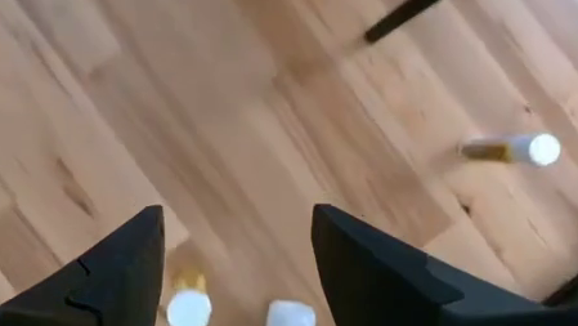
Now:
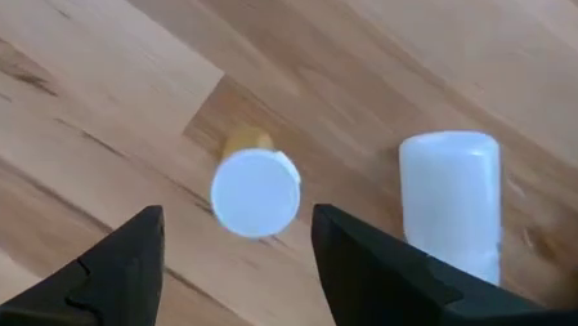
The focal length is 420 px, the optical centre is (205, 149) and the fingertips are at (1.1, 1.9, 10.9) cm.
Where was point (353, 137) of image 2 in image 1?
[248, 290]
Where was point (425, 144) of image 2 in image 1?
[281, 306]
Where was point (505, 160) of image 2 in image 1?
[318, 325]
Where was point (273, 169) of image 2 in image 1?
[201, 302]
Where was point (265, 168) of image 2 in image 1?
[196, 302]
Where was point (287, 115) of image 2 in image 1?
[217, 268]
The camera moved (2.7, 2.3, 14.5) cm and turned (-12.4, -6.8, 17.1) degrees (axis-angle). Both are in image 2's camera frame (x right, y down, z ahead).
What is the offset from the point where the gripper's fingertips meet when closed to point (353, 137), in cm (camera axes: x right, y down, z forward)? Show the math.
Match in image 1: (248, 290)
Lens distortion: small
With the camera's turn undone = (248, 290) rotated by (12.4, 6.8, -17.1) degrees = (322, 172)
Disparity in y = 172 - 137 = 35 px
Pixels from centre = 172 - 149 = 23 px
Depth = (focal length * move down - pixels from centre * move ahead) / disparity = (420 * 2.3 - 23 * 14.5) / 35 = (966 - 333.5) / 35 = 632.5 / 35 = 18.1 cm
Right of the camera = (x - centre x) * depth / focal length = (353 - 205) * 18.1 / 420 = 6.4 cm
Down from the camera = (y - centre y) * depth / focal length = (137 - 149) * 18.1 / 420 = -0.5 cm
Offset = (right, down, depth) - fingertips = (6.4, -0.5, 18.1) - (1.1, 1.9, 10.9) = (5.3, -2.4, 7.2) cm
Would the fingertips close on that exact spot? no
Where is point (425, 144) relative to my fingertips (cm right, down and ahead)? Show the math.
Match in image 1: (281, 306)
Lens distortion: small
With the camera's turn undone = (281, 306) rotated by (12.4, 6.8, -17.1) degrees = (358, 178)
Disparity in x = 358 - 425 = -67 px
Pixels from centre = 358 - 205 = 153 px
Depth = (focal length * move right - pixels from centre * move ahead) / disparity = (420 * 2.7 - 153 * 14.5) / (-67) = (1134 - 2218.5) / (-67) = -1084.5 / (-67) = 16.2 cm
Right of the camera = (x - centre x) * depth / focal length = (425 - 205) * 16.2 / 420 = 8.5 cm
Down from the camera = (y - centre y) * depth / focal length = (144 - 149) * 16.2 / 420 = -0.2 cm
Offset = (right, down, depth) - fingertips = (8.5, -0.2, 16.2) - (1.1, 1.9, 10.9) = (7.4, -2.1, 5.3) cm
Would the fingertips close on that exact spot? no
